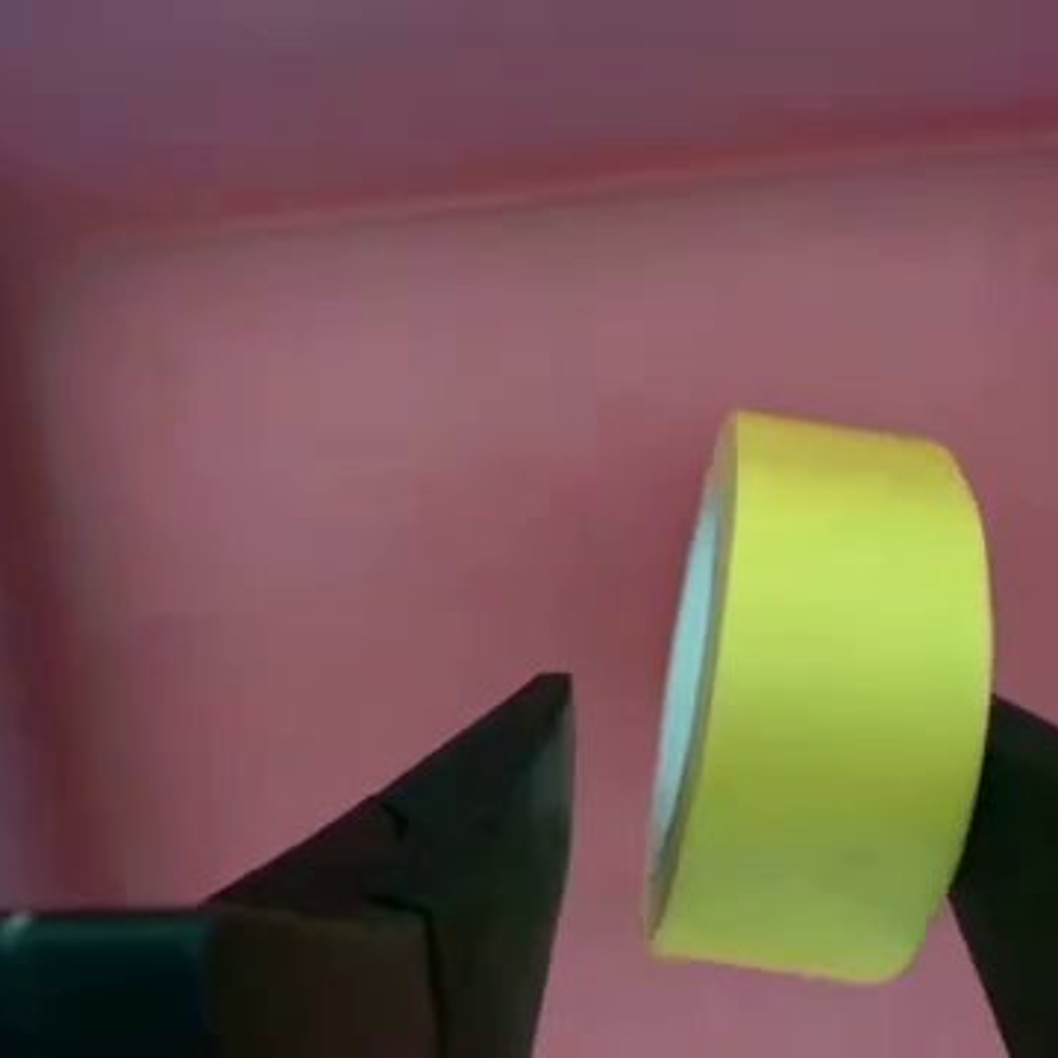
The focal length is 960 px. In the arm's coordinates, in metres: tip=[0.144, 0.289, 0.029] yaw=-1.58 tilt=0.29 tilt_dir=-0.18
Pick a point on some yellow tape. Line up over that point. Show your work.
Yellow tape: pixel (821, 697)
Where the gripper would land: (739, 705)
Gap right in the image ≈ 0.003 m
Gap up in the image ≈ 0.007 m
Image right, in the arm's axes = (cos(yaw), sin(yaw)) = (cos(-1.58), sin(-1.58)) = (-0.009, -1.000)
Image up, in the arm's axes = (-sin(yaw), cos(yaw)) = (1.000, -0.009)
Move = gap right × image right + gap up × image up = 0.003 × (-0.009, -1.000) + 0.007 × (1.000, -0.009) = (0.007, -0.003) m
New position = tip + move = (0.144, 0.289) + (0.007, -0.003) = (0.151, 0.286) m
Distance to move = √(0.007² + (-0.003)²) = 0.008 m
Lined up before the move (within 0.02 m)? 0.008 < 0.02, so yes
